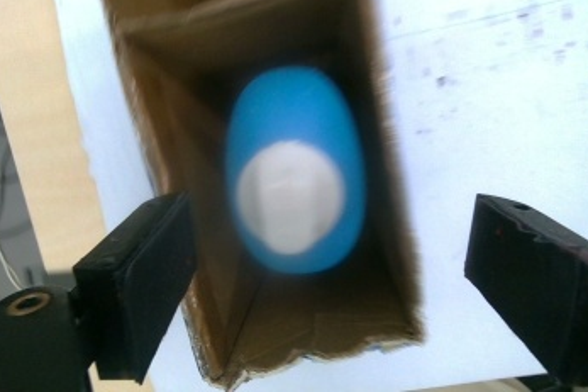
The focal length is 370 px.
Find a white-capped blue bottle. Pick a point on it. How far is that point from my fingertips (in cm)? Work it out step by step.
Where the fingertips would meet: pixel (324, 213), depth ≈ 11.4 cm
White-capped blue bottle: pixel (294, 153), depth ≈ 13.5 cm
Ahead = object depth - fingertip depth = 13.5 - 11.4 = 2.1 cm
Right of the fingertips ≈ -0.9 cm
Down from the fingertips ≈ -2.0 cm
Straight-line distance = √(ahead² + right² + down²) = √(2.1² + (-0.9)² + (-2.0)²) = 3.0 cm
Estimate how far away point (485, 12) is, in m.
0.281
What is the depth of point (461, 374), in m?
0.314
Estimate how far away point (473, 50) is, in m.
0.286
